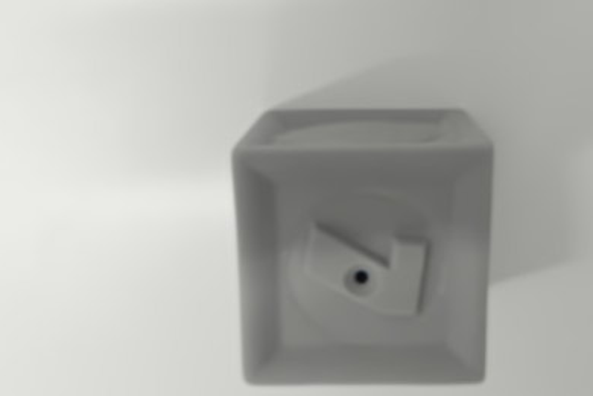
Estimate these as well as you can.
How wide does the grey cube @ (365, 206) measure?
My estimate is 0.053 metres.
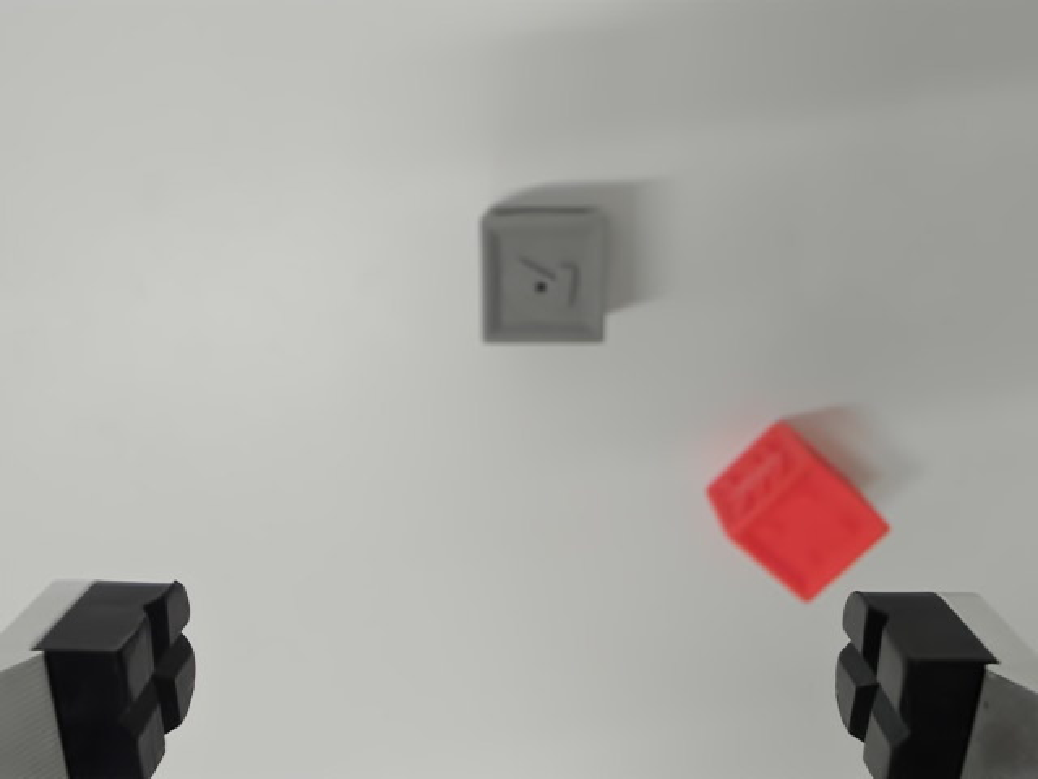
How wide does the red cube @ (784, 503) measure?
My estimate is 0.073 metres.
